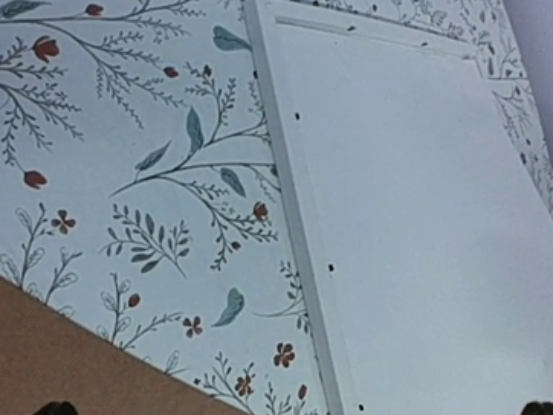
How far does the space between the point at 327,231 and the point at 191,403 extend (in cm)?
15.5

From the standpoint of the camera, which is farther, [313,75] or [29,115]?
[313,75]

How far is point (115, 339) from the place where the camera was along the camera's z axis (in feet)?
0.848

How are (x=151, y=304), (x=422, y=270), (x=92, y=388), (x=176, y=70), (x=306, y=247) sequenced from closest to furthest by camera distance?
(x=92, y=388) → (x=151, y=304) → (x=176, y=70) → (x=306, y=247) → (x=422, y=270)

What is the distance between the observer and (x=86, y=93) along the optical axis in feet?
0.894

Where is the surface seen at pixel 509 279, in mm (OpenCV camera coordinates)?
(253, 82, 527)

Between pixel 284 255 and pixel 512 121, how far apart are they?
428 mm

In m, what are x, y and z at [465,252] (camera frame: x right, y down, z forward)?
(0.181, 0.045, 0.477)

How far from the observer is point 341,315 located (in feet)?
1.181

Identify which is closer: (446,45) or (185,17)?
(185,17)

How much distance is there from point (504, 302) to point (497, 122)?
0.216 meters

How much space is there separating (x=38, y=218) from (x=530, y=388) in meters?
0.530

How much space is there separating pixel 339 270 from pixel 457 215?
0.176 m

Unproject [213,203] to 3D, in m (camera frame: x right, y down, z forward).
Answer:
(-0.038, -0.002, 0.313)

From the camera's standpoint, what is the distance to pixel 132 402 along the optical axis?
25.5cm

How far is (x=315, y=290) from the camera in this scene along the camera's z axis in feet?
1.111

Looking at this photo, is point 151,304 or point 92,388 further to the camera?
point 151,304

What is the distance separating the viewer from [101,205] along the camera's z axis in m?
0.267

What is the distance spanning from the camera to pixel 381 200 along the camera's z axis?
410 mm

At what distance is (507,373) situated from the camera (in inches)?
19.38

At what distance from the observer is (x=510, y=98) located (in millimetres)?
629

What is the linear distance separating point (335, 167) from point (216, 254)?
12.5 centimetres

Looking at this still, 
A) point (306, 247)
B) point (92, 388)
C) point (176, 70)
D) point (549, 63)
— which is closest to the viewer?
point (92, 388)
